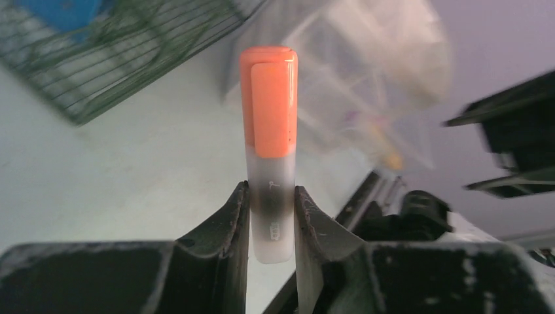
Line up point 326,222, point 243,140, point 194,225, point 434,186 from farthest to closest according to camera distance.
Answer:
point 434,186, point 243,140, point 194,225, point 326,222

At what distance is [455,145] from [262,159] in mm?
726

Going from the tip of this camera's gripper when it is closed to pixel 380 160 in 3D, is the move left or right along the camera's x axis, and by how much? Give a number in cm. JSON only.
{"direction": "right", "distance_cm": 14.3}

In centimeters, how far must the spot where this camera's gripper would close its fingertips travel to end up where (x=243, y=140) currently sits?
28.9

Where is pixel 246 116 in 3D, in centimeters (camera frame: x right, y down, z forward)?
(-1.4, -1.8, 11.9)

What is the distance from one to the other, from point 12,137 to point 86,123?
0.186 ft

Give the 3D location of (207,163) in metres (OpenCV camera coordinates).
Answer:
(-0.091, 0.007, 0.359)

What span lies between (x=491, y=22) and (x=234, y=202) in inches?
28.65

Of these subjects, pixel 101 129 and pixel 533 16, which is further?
pixel 533 16

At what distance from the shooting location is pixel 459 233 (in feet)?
1.43

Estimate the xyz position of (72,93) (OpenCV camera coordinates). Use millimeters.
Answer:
(-204, -64, 277)

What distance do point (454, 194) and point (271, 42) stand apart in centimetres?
64.4

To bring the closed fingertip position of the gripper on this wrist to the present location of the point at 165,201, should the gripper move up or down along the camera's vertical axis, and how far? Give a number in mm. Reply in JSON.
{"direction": "down", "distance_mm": 29}

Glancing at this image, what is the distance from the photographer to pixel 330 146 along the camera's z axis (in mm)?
531

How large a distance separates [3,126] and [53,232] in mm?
98

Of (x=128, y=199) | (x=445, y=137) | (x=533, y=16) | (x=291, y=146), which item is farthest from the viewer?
(x=445, y=137)

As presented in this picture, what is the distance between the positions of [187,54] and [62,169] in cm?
23.3

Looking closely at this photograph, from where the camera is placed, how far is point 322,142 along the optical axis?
1.700ft

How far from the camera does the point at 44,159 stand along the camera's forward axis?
9.56 inches

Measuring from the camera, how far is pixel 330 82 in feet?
1.24

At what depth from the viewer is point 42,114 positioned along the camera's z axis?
25.5 cm

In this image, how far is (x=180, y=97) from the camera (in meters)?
0.37

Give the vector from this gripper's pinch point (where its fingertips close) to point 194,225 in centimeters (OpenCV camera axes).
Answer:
(-9.3, 5.8, 16.5)

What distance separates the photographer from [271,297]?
3.23 inches

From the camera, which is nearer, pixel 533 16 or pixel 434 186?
pixel 533 16

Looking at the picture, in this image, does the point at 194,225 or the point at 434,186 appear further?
the point at 434,186

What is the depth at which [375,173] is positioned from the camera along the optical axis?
69.2 cm
